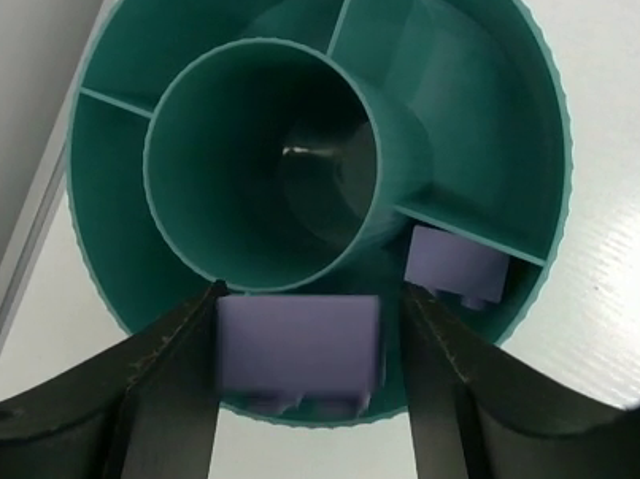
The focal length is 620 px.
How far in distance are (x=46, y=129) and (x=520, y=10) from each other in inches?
12.86

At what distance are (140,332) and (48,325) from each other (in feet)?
0.770

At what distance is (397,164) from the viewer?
0.158 metres

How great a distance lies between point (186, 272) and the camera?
235 millimetres

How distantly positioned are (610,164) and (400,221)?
100 mm

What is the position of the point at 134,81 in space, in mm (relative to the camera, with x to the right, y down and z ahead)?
(-62, -53, 207)

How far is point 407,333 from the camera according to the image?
0.131m

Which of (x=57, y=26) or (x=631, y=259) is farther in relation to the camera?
(x=57, y=26)

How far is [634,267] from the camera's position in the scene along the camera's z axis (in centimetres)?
23.5

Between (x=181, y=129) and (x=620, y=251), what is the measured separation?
17.1cm

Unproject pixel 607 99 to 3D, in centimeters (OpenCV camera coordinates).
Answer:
(11.0, -5.4, 23.2)

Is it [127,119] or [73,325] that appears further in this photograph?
[73,325]

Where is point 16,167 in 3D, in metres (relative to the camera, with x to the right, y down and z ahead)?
(-0.186, -0.045, 0.385)

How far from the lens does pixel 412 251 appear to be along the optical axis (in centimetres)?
20.0

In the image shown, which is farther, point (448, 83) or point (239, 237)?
point (448, 83)

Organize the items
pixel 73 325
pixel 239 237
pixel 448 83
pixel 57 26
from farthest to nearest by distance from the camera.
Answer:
pixel 57 26, pixel 73 325, pixel 448 83, pixel 239 237

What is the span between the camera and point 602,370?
0.242 metres

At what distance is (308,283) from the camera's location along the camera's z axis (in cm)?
15.1

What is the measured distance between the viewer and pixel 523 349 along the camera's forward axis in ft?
0.820

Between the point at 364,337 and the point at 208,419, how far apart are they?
1.59 inches

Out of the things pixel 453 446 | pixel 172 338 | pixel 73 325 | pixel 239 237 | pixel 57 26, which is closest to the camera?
pixel 453 446

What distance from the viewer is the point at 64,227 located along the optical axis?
1.020ft

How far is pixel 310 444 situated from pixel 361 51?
0.579 ft
